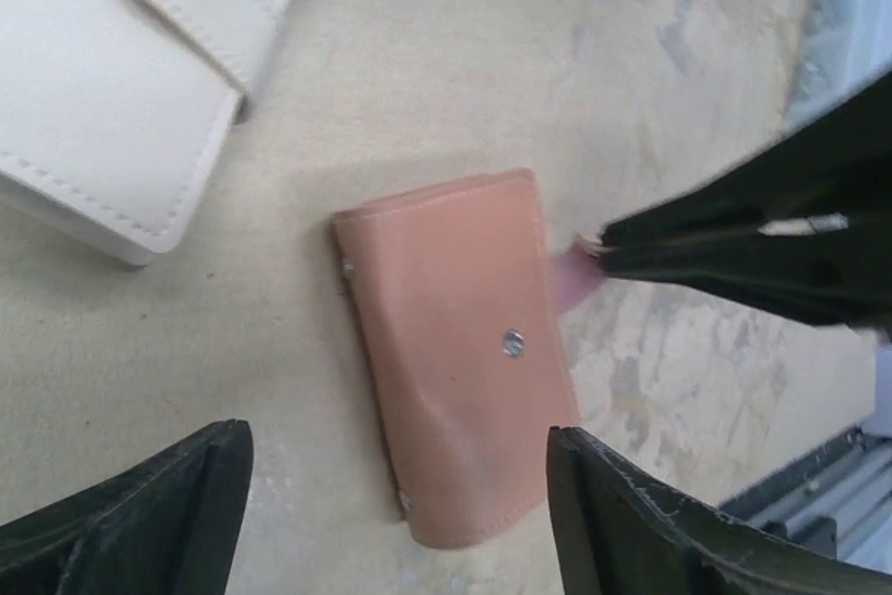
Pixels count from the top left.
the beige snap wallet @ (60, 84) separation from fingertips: 9.7 centimeters
